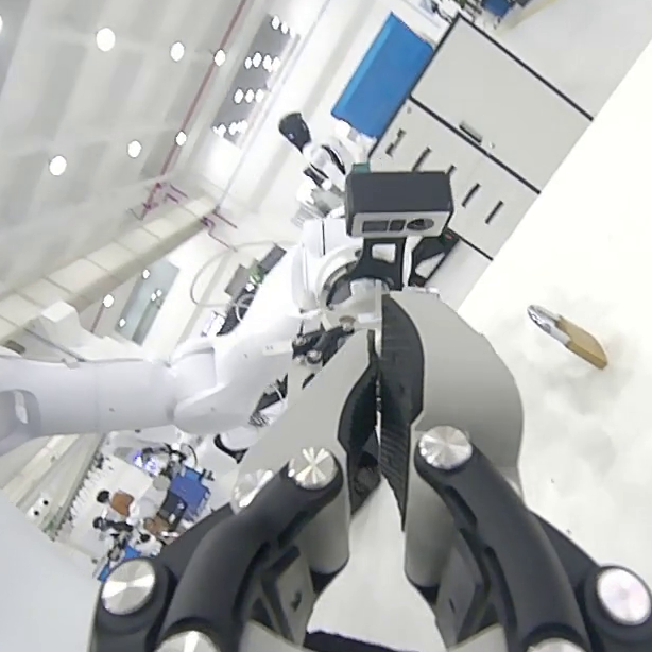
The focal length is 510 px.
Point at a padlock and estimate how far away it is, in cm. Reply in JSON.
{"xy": [570, 339], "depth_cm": 36.6}
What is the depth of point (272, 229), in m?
6.440
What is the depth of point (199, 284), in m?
6.226
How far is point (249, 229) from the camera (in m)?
6.431
